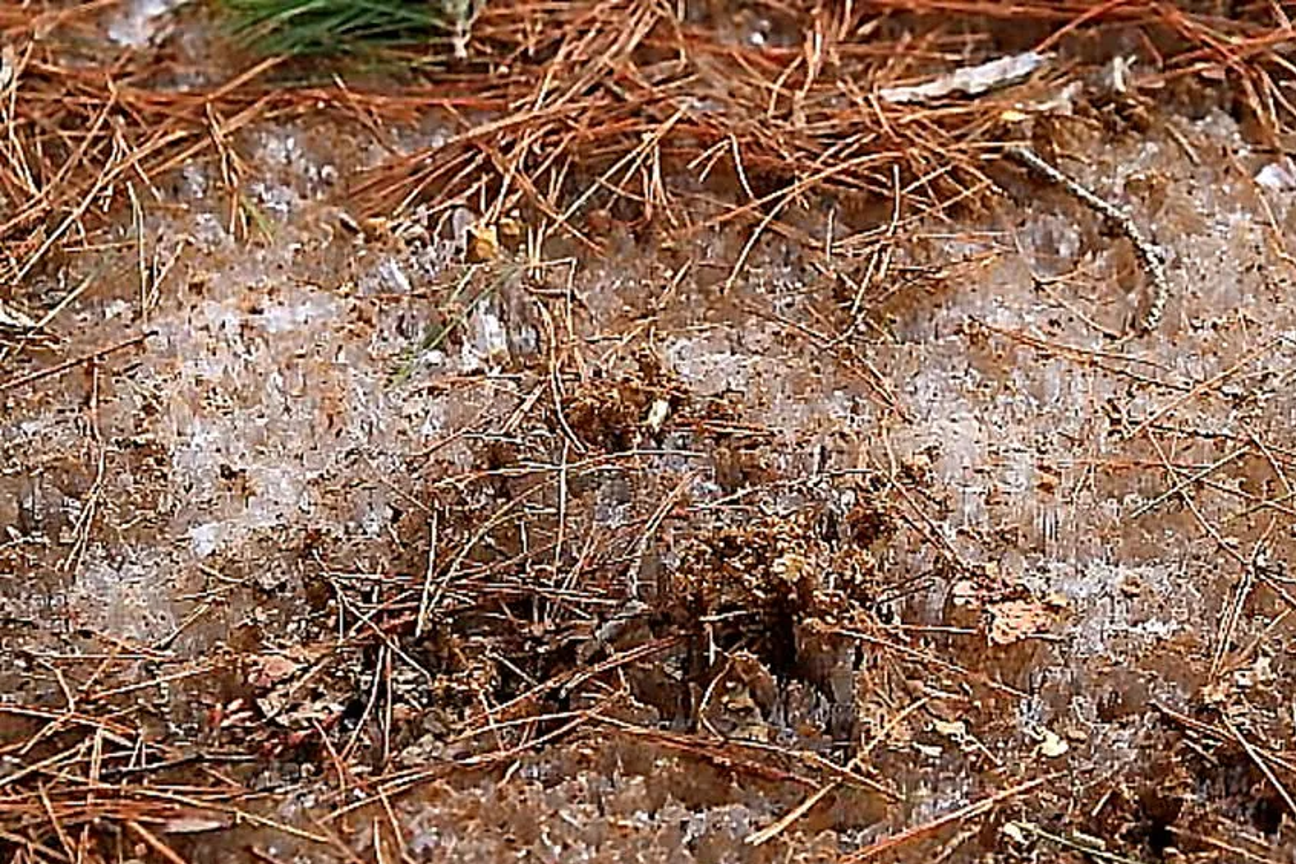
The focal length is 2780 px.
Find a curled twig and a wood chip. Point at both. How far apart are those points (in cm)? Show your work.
Curled twig: at (1116, 225), depth ≈ 102.5 cm
Wood chip: at (968, 80), depth ≈ 107.1 cm
Difference across the image ≈ 8.0 cm
Depth difference = 107.1 - 102.5 = 4.6 cm
Distance = √(difference across the image² + depth difference²) = √(8.0² + 4.6²) = 9.2 cm
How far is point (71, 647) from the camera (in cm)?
89.0
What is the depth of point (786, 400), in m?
0.96
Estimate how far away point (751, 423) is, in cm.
95.4
